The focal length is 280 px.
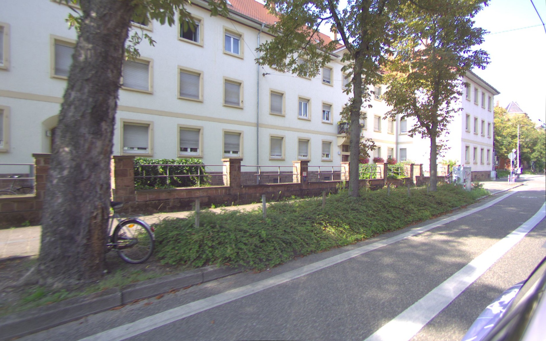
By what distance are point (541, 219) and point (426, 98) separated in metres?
5.11

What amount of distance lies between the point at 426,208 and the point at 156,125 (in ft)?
40.5

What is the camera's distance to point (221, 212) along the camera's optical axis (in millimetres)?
8591

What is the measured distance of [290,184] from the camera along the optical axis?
11922 mm

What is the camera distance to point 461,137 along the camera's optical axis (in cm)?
2632

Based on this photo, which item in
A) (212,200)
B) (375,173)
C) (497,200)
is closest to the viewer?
(212,200)

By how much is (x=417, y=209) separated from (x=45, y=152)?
556 inches

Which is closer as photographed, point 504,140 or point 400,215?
point 400,215

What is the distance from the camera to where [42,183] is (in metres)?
11.4

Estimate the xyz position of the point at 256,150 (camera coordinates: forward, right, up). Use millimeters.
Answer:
(18289, -826, 1060)

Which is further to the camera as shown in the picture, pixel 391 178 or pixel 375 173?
pixel 375 173

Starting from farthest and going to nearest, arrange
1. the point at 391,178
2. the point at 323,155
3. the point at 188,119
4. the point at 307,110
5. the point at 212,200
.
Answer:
the point at 323,155, the point at 307,110, the point at 391,178, the point at 188,119, the point at 212,200

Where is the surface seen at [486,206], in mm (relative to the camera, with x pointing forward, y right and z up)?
(10628, 8190, -1426)

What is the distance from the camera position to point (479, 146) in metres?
29.7

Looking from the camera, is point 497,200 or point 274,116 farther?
point 274,116

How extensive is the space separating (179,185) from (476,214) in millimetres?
9643

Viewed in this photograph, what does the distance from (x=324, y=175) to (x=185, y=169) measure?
594 inches

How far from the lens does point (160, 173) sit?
29.4 ft

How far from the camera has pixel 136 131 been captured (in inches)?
541

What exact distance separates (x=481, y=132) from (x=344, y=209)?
31.7m

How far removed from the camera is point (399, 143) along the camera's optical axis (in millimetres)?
30842

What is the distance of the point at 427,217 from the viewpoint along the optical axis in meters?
8.38

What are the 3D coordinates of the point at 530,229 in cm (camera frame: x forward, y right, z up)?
(669, 619, -142)
